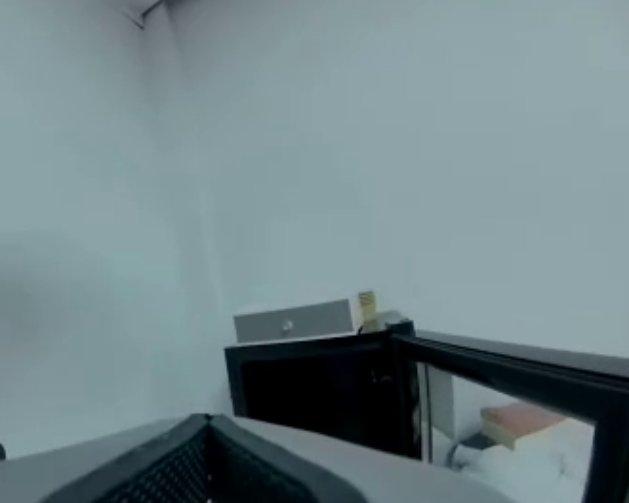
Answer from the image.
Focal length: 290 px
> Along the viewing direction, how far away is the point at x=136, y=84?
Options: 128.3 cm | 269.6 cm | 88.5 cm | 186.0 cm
88.5 cm
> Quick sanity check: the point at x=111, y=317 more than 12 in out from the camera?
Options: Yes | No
Yes
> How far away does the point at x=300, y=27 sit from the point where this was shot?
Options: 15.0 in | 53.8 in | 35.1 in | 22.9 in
35.1 in
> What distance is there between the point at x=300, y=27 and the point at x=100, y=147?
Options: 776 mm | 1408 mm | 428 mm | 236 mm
776 mm
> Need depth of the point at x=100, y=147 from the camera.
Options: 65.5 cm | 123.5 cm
65.5 cm
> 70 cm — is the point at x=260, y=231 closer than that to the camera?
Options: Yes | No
No
